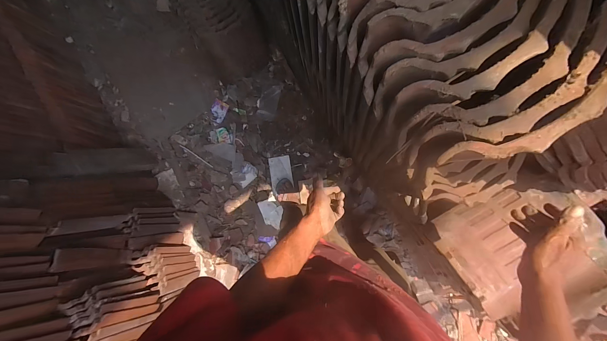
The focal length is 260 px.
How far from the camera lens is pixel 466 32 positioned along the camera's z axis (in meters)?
0.36

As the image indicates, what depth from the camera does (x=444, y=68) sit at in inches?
14.60

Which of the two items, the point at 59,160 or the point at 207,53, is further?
the point at 207,53

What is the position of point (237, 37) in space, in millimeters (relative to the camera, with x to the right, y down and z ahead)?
(-305, -617, 1185)

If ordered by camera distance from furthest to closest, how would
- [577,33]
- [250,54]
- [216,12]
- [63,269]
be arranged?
[250,54] > [216,12] > [63,269] > [577,33]

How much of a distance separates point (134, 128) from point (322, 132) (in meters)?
1.09

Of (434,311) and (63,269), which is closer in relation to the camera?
(63,269)

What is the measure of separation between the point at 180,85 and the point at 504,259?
163.0cm

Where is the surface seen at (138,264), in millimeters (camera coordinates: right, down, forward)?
(-762, 433, 1177)

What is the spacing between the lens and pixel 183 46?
1.42 m

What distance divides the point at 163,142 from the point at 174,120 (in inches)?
5.65

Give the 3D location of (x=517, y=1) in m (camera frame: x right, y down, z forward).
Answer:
(0.298, -0.236, 0.356)

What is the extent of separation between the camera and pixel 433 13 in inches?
14.07

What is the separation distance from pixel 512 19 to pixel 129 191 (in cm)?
153.3

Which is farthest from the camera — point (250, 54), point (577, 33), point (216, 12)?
point (250, 54)

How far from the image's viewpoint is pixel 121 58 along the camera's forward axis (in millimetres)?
1574

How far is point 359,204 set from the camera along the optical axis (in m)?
1.29

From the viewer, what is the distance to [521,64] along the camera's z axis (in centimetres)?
34.1

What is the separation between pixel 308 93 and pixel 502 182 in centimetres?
93.6

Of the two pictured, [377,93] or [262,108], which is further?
[262,108]

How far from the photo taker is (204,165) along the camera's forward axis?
1441 mm

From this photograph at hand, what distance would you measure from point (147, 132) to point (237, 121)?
54.4 centimetres

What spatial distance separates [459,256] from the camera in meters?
0.62
